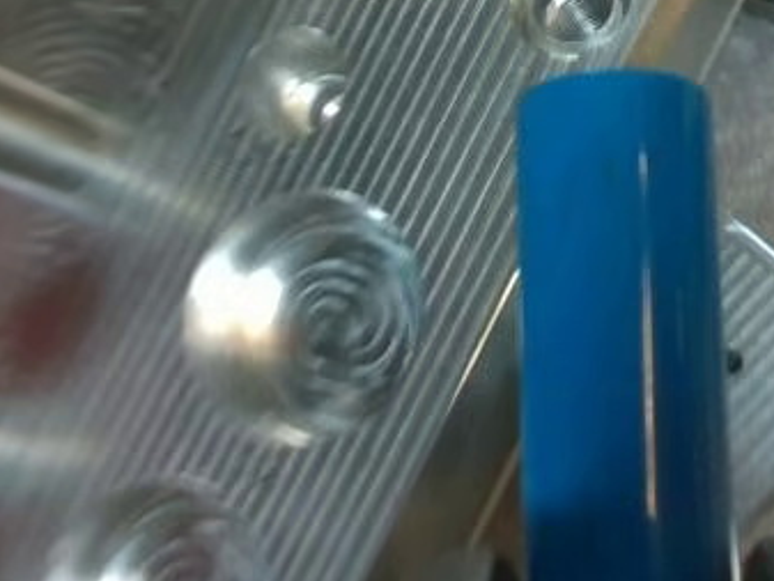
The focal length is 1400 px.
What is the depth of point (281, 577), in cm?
21.9
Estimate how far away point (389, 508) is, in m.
0.217
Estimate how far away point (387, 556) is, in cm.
21.8
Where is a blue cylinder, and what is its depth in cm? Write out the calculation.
Location: (621, 336)
Edge pixels: (519, 416), (723, 405)
Size in the image = sqrt((723 - 519)^2 + (416 - 405)^2) = 204 px
Real size: about 1.4 cm
Distance = focal length * real size / size in the image = 1400 * 1.4 / 204 = 9.6 cm
